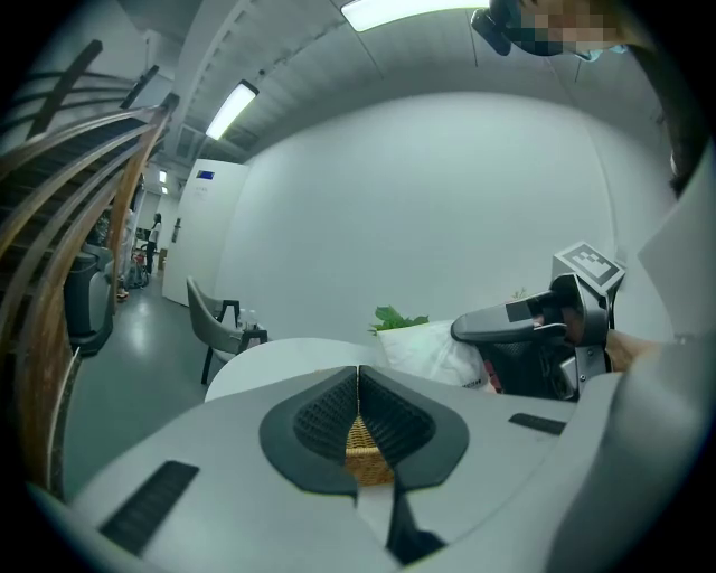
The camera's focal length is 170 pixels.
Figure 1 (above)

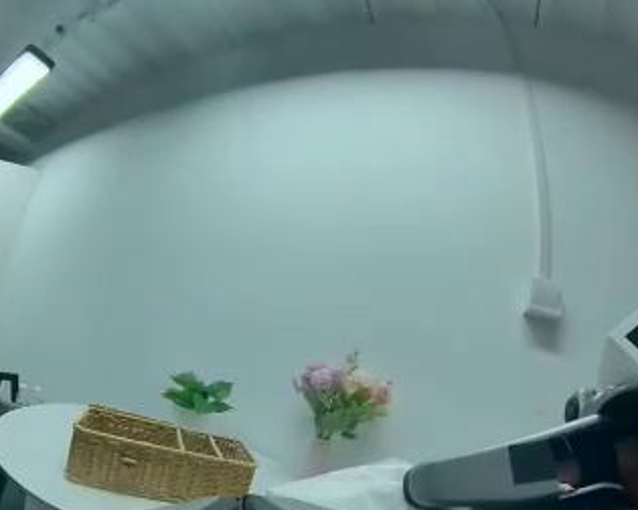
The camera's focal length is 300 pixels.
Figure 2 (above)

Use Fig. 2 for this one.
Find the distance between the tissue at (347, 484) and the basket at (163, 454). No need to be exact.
That's roughly 36 cm.
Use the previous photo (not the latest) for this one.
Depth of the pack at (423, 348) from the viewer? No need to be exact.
17 cm or so.
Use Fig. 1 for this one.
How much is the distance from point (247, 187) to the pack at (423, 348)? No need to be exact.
Roughly 243 cm.
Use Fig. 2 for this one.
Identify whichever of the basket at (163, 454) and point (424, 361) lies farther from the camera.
Point (424, 361) lies farther out.
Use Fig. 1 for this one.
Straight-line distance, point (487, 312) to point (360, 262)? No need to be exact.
It comes to 68 cm.
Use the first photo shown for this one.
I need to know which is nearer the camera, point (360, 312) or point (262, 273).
Pretty sure it's point (360, 312).
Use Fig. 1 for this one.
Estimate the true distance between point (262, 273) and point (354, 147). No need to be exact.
Close to 112 cm.
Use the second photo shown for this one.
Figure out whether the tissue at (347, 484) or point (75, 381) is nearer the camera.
Pretty sure it's the tissue at (347, 484).
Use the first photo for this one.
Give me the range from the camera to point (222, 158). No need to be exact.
About 203 cm.
